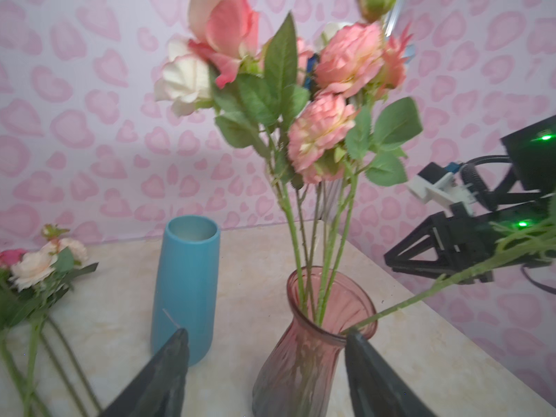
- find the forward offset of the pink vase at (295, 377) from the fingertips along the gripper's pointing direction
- 10.1 cm.
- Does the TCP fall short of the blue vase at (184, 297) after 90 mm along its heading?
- Yes.
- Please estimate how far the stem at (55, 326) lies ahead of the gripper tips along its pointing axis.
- 19.4 cm.
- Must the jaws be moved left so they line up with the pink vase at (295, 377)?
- No.
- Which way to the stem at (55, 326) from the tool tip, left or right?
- Left.
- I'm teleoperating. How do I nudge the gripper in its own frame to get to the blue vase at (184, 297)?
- 10.3 cm to the left, then 14.8 cm down, then 16.5 cm forward.
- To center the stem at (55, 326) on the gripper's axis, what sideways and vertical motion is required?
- 32.9 cm to the left, then 23.4 cm down.
